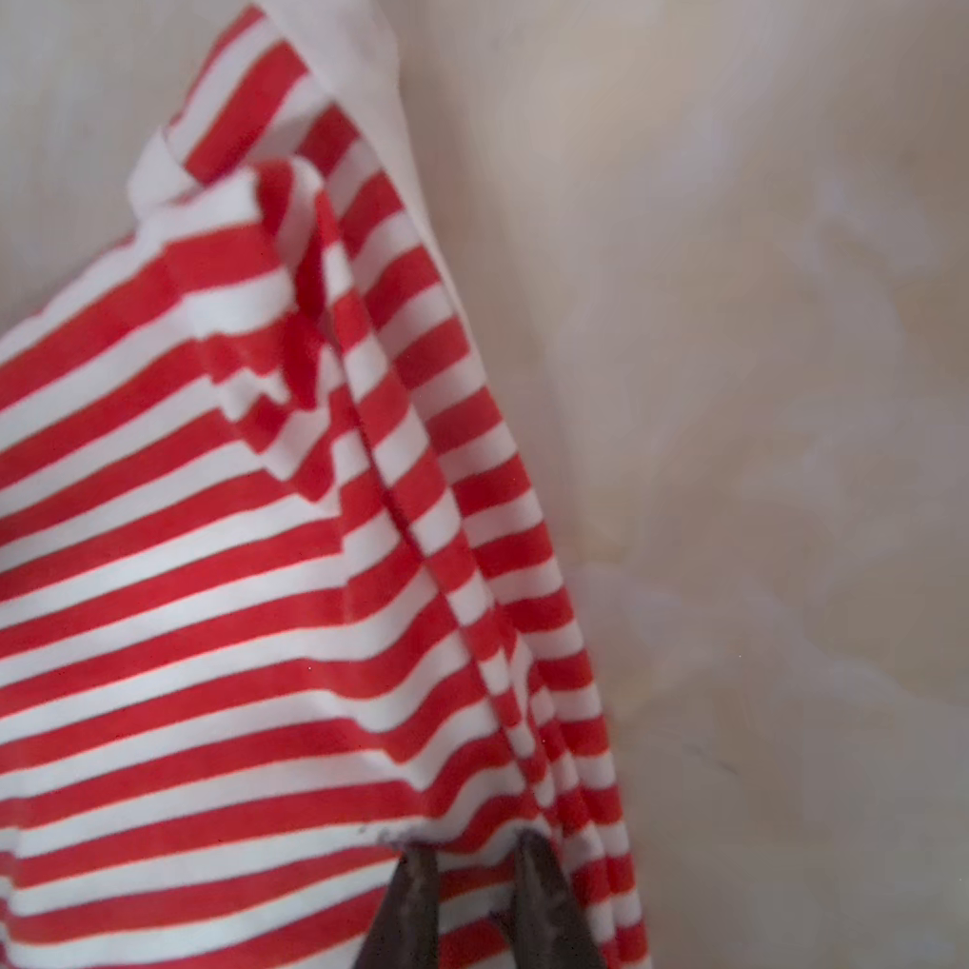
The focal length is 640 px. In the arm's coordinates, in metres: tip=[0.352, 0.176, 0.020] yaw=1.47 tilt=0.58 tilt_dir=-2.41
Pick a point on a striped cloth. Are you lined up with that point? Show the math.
Striped cloth: at (121, 636)
Spot straight below the gripper: (470, 878)
Error right in the picture ≈ -0.064 m
Error up in the picture ≈ 0.028 m
Picture right, in the arm's axes = (cos(yaw), sin(yaw)) = (cos(1.47), sin(1.47)) = (0.101, 0.995)
Picture up, in the arm's axes = (-sin(yaw), cos(yaw)) = (-0.995, 0.101)
Move = error right · picture right + error up · picture up = -0.064 · (0.101, 0.995) + 0.028 · (-0.995, 0.101) = (-0.034, -0.061) m
New position = tip + move = (0.352, 0.176) + (-0.034, -0.061) = (0.318, 0.115) m
Distance to move = √((-0.034)² + (-0.061)²) = 0.070 m
Lined up (within 0.02 m)? 0.070 ≥ 0.02, so no
